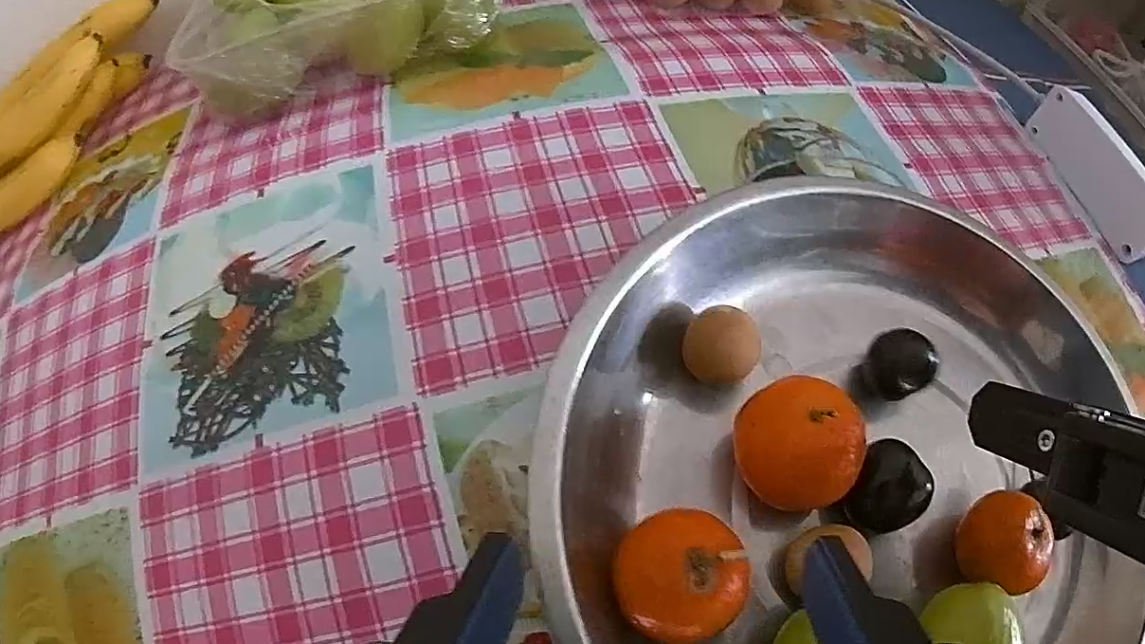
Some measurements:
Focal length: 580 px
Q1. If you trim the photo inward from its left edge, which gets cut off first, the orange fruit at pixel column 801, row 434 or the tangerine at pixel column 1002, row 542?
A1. the orange fruit

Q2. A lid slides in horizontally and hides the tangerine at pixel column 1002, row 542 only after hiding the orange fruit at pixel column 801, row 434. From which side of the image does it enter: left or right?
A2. left

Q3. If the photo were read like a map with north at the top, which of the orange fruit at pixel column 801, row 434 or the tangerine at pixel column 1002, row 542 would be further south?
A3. the tangerine

